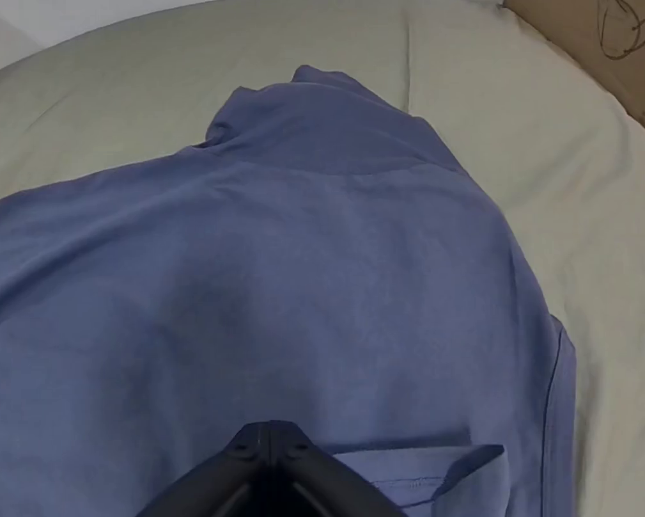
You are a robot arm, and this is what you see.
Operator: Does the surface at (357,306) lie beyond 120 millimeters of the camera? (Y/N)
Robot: Y.
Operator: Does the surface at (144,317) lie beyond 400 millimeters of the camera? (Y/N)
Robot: N.
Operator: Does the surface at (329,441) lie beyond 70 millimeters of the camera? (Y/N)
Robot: Y.
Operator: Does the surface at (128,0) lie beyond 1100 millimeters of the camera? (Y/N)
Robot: N.
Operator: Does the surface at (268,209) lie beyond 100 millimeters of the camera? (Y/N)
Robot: Y.
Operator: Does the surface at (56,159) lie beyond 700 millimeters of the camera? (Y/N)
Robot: N.
